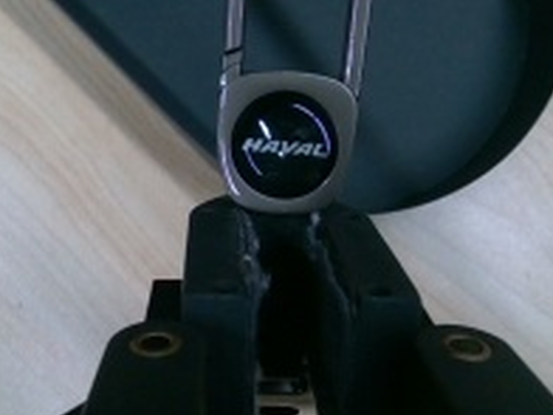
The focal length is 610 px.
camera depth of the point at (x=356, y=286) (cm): 8.1
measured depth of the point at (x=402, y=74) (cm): 24.5
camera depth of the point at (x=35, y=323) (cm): 22.5
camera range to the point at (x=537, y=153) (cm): 25.6
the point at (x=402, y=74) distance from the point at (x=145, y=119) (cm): 10.1
